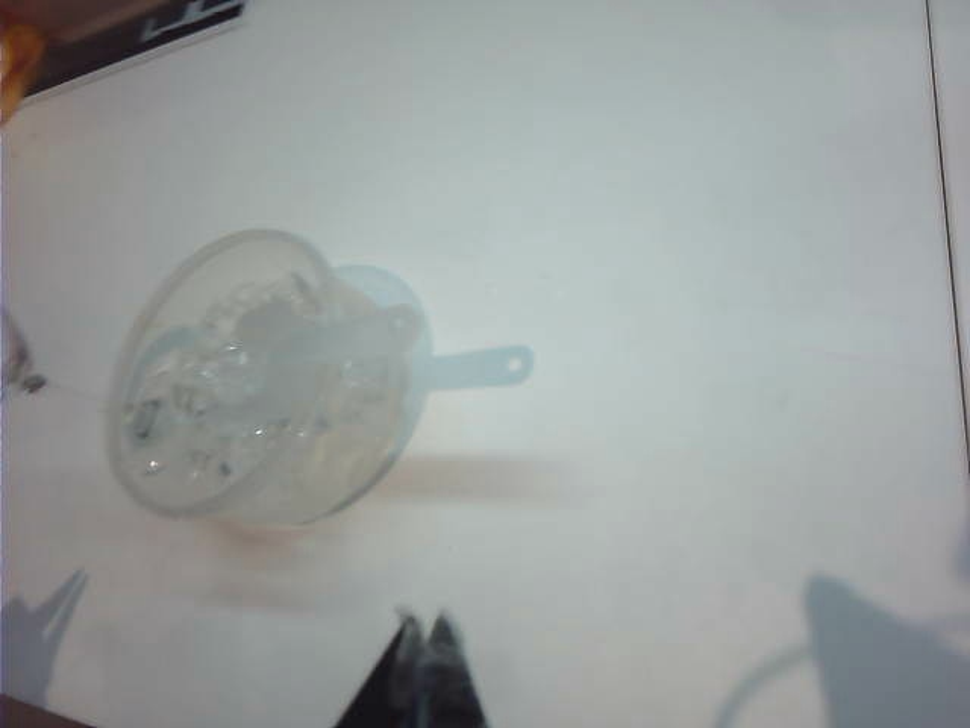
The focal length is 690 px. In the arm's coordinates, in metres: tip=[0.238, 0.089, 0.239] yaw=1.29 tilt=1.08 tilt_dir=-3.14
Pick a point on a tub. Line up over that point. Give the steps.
Tub: pixel (256, 381)
Where the gripper would land: (728, 685)
Error right in the image: about -0.201 m
Error up in the image: about 0.133 m
Image right, in the arm's axes = (cos(yaw), sin(yaw)) = (cos(1.29), sin(1.29)) = (0.277, 0.961)
Image up, in the arm's axes = (-sin(yaw), cos(yaw)) = (-0.961, 0.277)
Move = error right * image right + error up * image up = -0.201 * (0.277, 0.961) + 0.133 * (-0.961, 0.277) = (-0.183, -0.156) m
New position = tip + move = (0.238, 0.089) + (-0.183, -0.156) = (0.055, -0.067) m
Distance to move = sqrt((-0.183)^2 + (-0.156)^2) = 0.240 m
Already lined up (within 0.02 m)? 0.240 >= 0.02, so no
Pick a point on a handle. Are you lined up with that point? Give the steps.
Handle: pixel (481, 369)
Where the gripper would land: (728, 685)
Error right in the image: about -0.108 m
Error up in the image: about 0.149 m
Image right, in the arm's axes = (cos(yaw), sin(yaw)) = (cos(1.29), sin(1.29)) = (0.277, 0.961)
Image up, in the arm's axes = (-sin(yaw), cos(yaw)) = (-0.961, 0.277)
Move = error right * image right + error up * image up = -0.108 * (0.277, 0.961) + 0.149 * (-0.961, 0.277) = (-0.173, -0.063) m
New position = tip + move = (0.238, 0.089) + (-0.173, -0.063) = (0.065, 0.026) m
Distance to move = sqrt((-0.173)^2 + (-0.063)^2) = 0.184 m
Lined up (within 0.02 m)? 0.184 >= 0.02, so no
